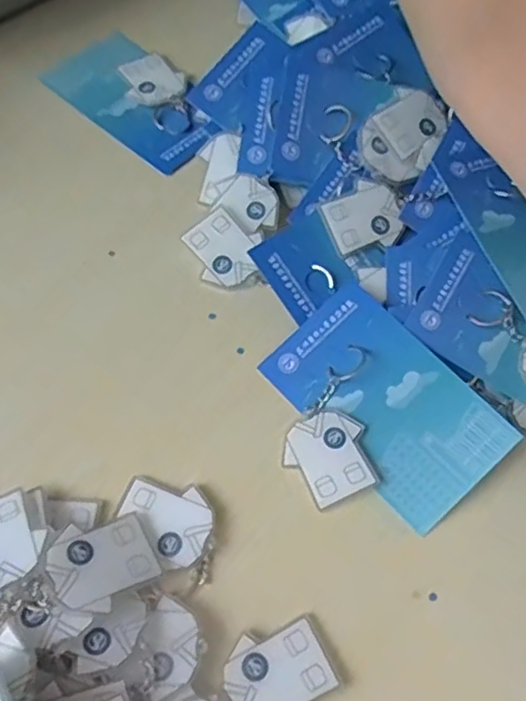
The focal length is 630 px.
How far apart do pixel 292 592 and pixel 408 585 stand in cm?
6.0

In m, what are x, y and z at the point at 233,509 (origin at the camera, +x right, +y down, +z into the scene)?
(-0.016, 0.086, 0.339)

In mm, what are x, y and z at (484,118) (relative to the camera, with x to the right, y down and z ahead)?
(109, -115, 314)

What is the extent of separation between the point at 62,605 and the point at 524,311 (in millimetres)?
295

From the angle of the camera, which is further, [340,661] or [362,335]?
[362,335]

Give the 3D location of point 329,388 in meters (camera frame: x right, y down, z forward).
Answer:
(0.038, 0.022, 0.366)

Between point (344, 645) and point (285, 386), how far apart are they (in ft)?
0.469

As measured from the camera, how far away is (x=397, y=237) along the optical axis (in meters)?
0.407

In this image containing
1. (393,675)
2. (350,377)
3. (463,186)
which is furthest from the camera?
(463,186)

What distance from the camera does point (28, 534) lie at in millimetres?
313

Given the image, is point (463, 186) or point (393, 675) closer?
point (393, 675)

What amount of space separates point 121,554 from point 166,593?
1.20 inches

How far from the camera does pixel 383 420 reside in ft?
1.167

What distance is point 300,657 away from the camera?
0.299 m

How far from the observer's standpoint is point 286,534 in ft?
1.086

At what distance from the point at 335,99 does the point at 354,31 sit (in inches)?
2.66

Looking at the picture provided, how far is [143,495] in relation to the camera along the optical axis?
337mm

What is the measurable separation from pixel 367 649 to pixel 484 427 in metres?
0.132

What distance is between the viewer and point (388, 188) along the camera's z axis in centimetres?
41.1

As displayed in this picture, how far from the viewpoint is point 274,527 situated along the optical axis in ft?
1.092

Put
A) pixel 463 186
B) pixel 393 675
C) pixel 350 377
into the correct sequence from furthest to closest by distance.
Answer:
pixel 463 186 → pixel 350 377 → pixel 393 675

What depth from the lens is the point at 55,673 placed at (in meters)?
0.287

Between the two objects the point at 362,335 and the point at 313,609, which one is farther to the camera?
the point at 362,335
